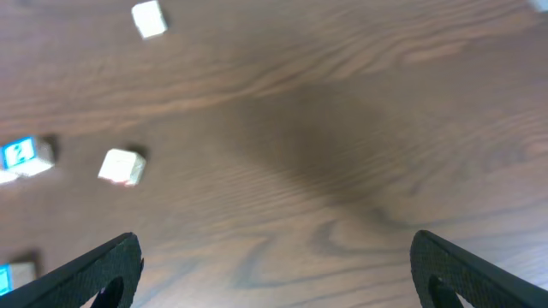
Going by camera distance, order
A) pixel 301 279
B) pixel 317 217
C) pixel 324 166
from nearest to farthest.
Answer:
pixel 301 279
pixel 317 217
pixel 324 166

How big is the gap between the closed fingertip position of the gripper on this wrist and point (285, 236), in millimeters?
228

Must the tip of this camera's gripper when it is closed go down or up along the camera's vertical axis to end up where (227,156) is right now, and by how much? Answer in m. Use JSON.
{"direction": "up", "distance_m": 0.031}

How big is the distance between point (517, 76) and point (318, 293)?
0.427 metres

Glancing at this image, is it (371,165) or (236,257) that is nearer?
(236,257)

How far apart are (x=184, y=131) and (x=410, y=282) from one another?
318 mm

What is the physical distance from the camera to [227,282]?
295mm

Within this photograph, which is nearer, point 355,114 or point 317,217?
point 317,217

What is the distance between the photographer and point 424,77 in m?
0.400

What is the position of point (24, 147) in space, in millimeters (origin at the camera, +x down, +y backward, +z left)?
(-6, -299, 269)

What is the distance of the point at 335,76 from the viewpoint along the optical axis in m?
0.391

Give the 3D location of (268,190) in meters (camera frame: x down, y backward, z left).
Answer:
(0.045, -0.331, 0.004)

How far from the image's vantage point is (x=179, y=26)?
0.405 meters

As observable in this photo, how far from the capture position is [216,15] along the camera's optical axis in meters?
0.416

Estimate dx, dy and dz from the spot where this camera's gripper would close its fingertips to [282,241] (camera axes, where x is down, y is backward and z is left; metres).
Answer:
(0.065, -0.218, -0.013)

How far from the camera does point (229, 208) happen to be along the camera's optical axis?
32.1cm

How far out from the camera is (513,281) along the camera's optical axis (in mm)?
61

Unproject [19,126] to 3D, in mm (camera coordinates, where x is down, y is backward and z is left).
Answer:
(-33, -340, 312)

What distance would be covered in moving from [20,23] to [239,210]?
411 mm

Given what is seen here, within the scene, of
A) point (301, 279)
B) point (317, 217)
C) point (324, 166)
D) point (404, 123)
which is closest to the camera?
point (301, 279)

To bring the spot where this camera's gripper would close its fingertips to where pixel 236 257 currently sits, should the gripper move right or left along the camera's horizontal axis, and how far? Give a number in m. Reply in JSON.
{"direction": "left", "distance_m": 0.038}

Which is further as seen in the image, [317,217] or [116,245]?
[317,217]

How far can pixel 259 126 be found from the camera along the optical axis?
0.358 m

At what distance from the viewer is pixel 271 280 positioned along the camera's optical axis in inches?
11.76

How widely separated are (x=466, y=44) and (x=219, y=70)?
1.244 ft

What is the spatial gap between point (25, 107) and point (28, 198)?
0.400 ft

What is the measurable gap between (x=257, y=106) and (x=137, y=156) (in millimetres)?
158
